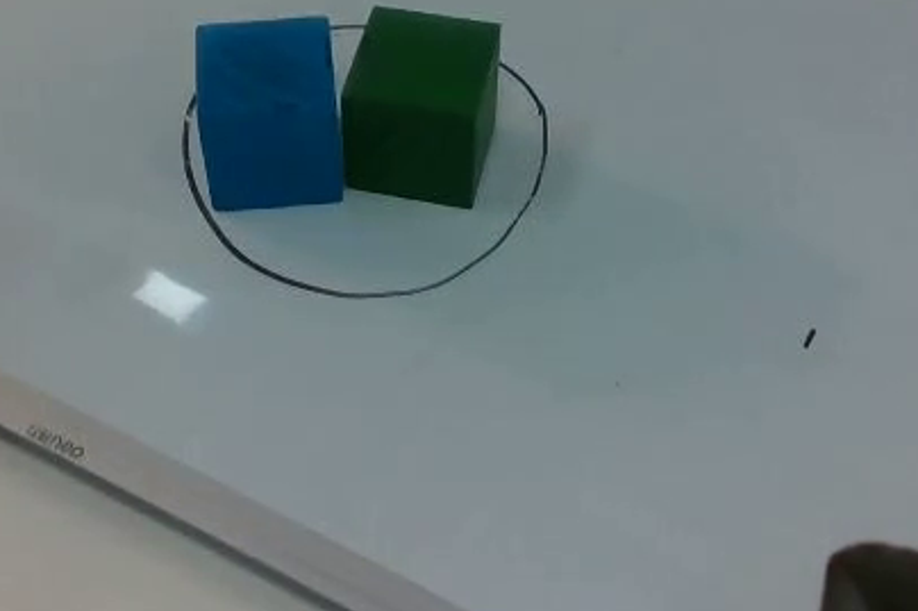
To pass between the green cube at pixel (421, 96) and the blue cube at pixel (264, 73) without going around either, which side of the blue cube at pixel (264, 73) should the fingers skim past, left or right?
Right.

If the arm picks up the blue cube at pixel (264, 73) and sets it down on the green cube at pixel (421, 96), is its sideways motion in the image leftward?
No.

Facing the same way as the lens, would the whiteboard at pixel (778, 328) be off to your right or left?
Right.

